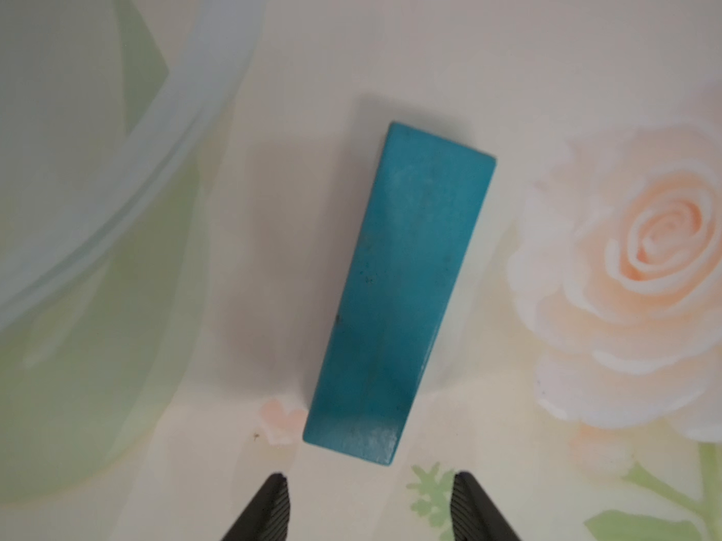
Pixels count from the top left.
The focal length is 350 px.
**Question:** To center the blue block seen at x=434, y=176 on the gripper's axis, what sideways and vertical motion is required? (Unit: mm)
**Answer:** Right by 16 millimetres / up by 74 millimetres

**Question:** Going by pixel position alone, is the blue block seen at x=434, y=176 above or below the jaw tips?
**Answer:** Above

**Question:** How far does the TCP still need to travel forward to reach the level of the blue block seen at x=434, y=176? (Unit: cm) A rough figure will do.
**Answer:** 3 centimetres

